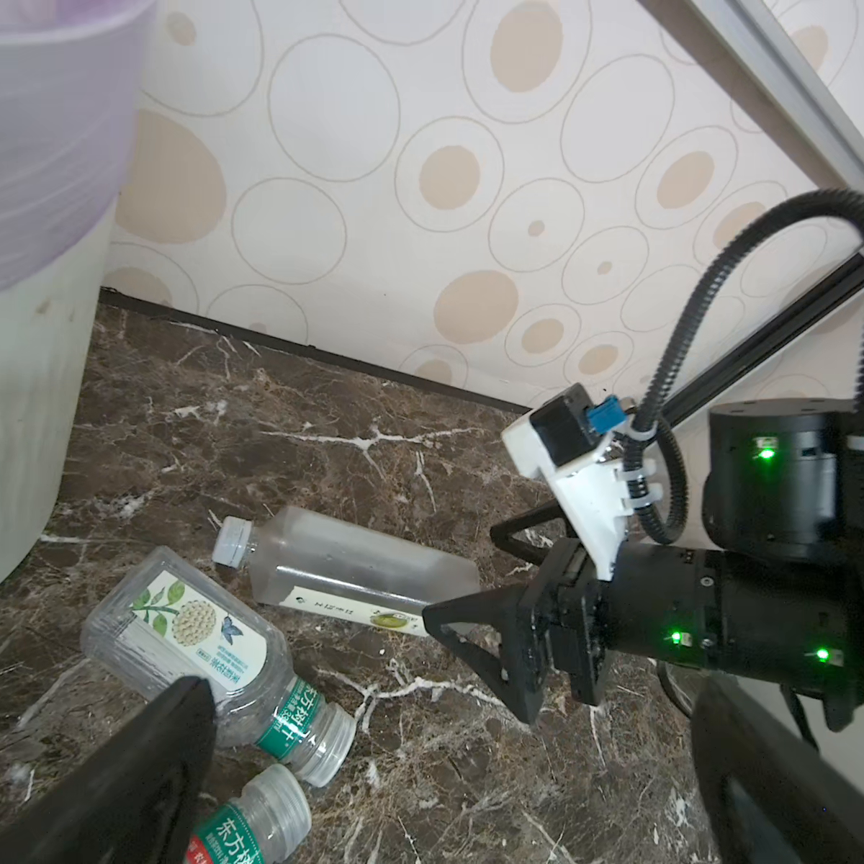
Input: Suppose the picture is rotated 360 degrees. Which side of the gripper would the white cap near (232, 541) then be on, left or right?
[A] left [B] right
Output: A
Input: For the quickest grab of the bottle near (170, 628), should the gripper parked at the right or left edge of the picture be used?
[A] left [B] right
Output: A
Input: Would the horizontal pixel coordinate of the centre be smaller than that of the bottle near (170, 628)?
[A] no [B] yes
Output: A
